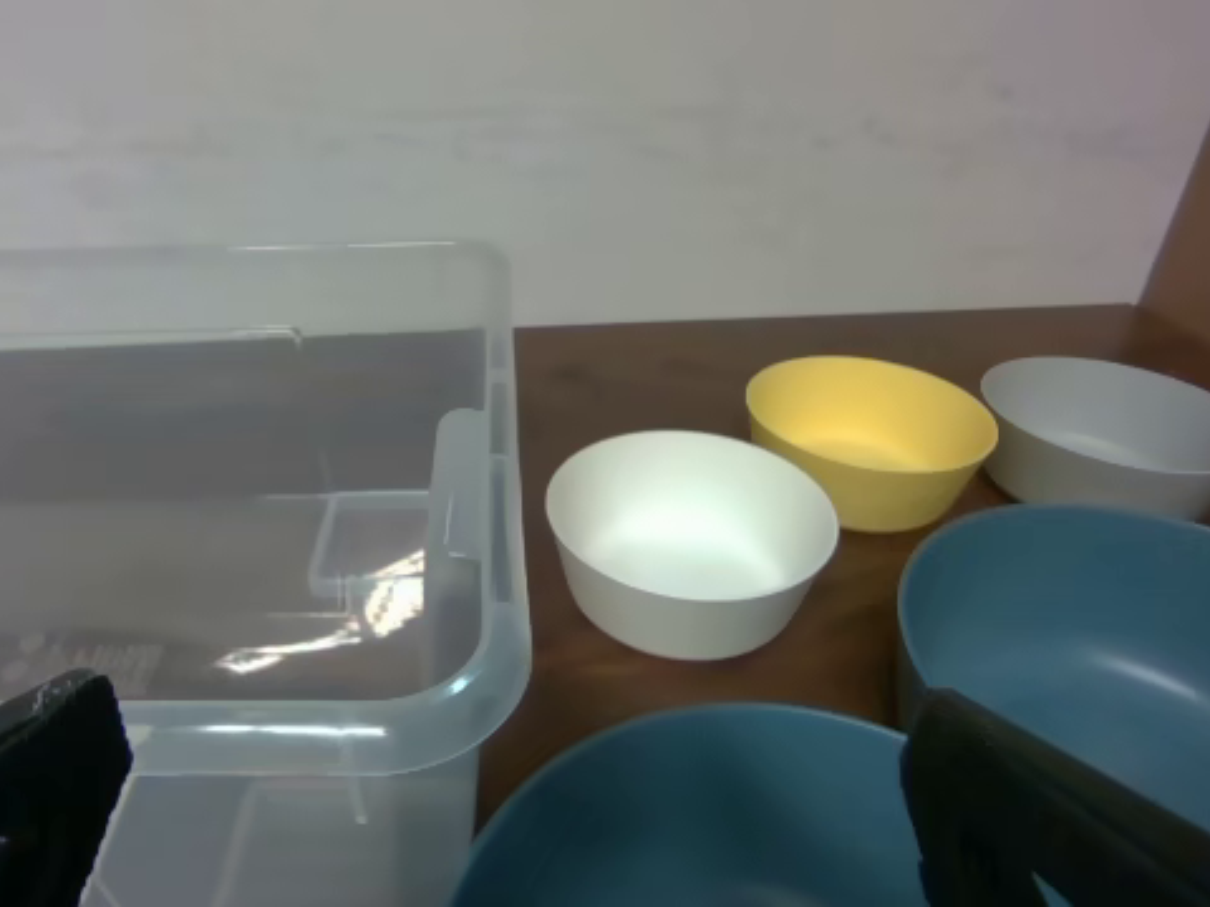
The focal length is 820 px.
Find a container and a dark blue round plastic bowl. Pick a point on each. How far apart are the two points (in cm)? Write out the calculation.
Container: at (697, 530), depth ≈ 39.2 cm
Dark blue round plastic bowl: at (1117, 626), depth ≈ 32.8 cm
Gap across the image ≈ 16.0 cm
Depth gap = 39.2 - 32.8 = 6.4 cm
Total distance = √(gap across the image² + depth gap²) = √(16.0² + 6.4²) = 17.2 cm
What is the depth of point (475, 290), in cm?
36.8
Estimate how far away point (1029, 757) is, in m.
0.072
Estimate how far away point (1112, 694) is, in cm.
30.7
